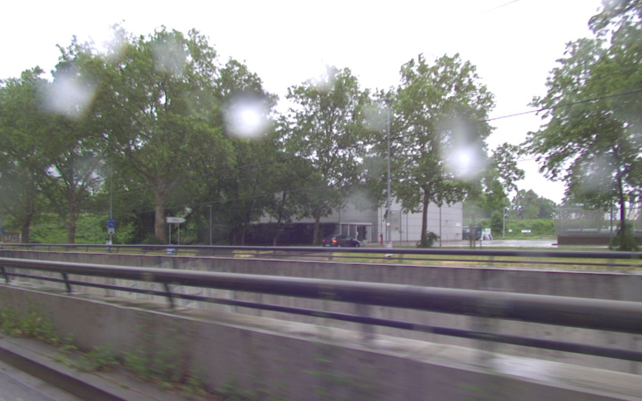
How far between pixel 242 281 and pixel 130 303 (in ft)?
24.5

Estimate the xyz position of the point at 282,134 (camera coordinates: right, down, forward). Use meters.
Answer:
(-4.12, -6.91, 52.99)

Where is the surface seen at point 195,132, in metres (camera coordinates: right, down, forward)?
(-9.17, -4.80, 36.40)

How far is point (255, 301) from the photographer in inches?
607

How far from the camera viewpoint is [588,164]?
30468 millimetres

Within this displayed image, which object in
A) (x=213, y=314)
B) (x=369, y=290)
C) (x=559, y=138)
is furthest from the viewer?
(x=559, y=138)

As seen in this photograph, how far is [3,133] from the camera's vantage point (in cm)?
5297

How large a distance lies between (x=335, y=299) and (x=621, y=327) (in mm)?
6914

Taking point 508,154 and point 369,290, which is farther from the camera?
point 508,154

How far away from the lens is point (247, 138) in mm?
42476

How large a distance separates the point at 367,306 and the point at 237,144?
98.3ft

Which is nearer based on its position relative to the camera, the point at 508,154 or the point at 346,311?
the point at 346,311

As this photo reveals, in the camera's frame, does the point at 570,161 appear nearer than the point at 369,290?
No

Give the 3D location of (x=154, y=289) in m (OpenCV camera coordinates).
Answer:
(-6.64, 3.47, 19.50)

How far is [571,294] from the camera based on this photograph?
919 cm

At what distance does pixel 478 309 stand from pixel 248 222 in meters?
49.7

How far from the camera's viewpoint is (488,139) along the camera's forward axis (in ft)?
129

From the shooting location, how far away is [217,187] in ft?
198

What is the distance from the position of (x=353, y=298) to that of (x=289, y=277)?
8.15ft

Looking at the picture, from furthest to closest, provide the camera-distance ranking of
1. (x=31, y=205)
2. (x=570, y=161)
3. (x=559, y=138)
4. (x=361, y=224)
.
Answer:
(x=31, y=205), (x=361, y=224), (x=570, y=161), (x=559, y=138)

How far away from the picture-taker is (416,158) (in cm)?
3940

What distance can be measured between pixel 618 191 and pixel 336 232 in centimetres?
2948

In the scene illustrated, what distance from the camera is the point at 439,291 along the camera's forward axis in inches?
438
